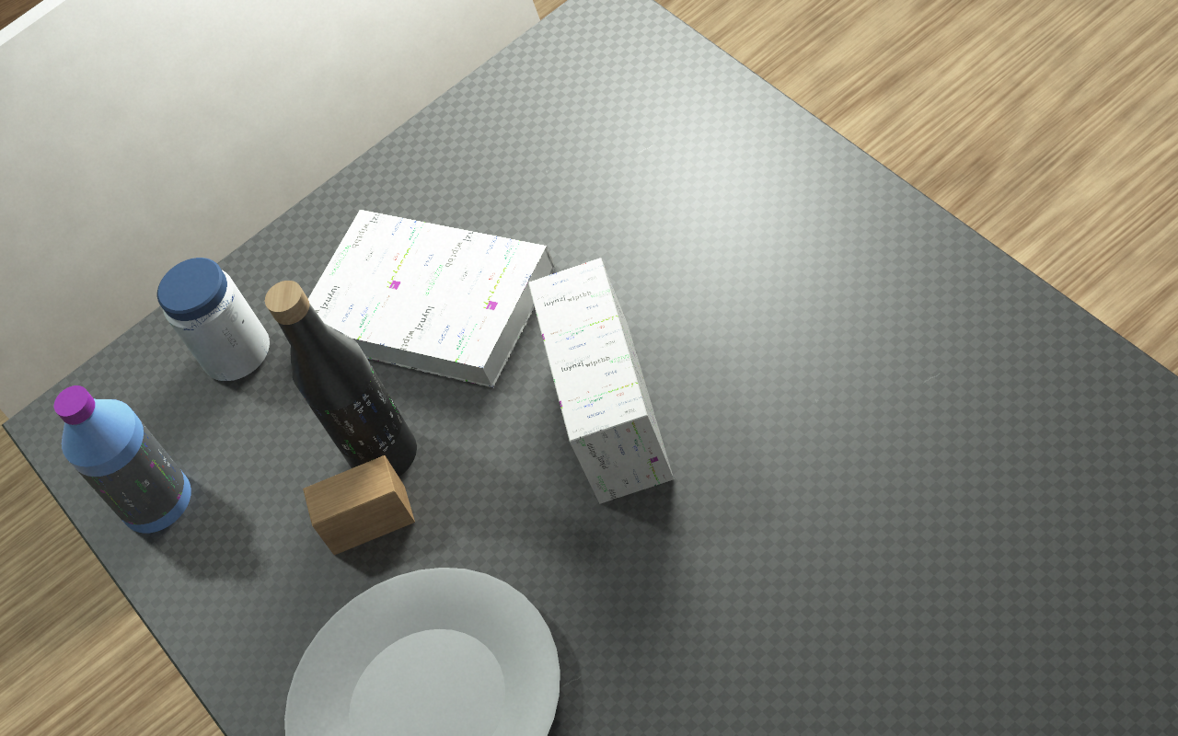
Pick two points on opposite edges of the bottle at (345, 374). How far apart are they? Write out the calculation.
Real size ≈ 5.8 cm
Edge pixels: (307, 400), (367, 360)
Size in pixels = √((367 − 307)² + (400 − 360)²) = 72 px
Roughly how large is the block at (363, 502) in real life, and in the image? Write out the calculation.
Real size ≈ 8.1 cm
Edge pixels: (312, 524), (404, 486)
Size in pixels = √((404 − 312)² + (524 − 486)²) = 100 px
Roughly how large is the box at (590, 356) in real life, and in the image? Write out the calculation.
Real size ≈ 19.2 cm
Edge pixels: (565, 270), (631, 492)
Size in pixels = √((631 − 565)² + (492 − 270)²) = 232 px
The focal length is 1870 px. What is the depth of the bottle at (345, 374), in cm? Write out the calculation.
Distance from the camera = focal length × real size ÷ size in pixels = 1870 × 5.8 ÷ 72 = 150.6 cm
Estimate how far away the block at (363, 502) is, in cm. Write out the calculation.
Distance from the camera = focal length × real size ÷ size in pixels = 1870 × 8.1 ÷ 100 = 151.5 cm
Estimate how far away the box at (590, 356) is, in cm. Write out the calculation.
Distance from the camera = focal length × real size ÷ size in pixels = 1870 × 19.2 ÷ 232 = 154.8 cm
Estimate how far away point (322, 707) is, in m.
1.476
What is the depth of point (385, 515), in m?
1.548
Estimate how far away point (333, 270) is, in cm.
171.2
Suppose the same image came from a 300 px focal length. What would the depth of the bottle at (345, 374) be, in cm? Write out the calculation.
Distance from the camera = focal length × real size ÷ size in pixels = 300 × 5.8 ÷ 72 = 24.2 cm
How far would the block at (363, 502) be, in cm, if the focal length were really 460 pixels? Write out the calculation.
Distance from the camera = focal length × real size ÷ size in pixels = 460 × 8.1 ÷ 100 = 37.3 cm
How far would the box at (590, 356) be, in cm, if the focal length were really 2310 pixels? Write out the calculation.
Distance from the camera = focal length × real size ÷ size in pixels = 2310 × 19.2 ÷ 232 = 191.2 cm
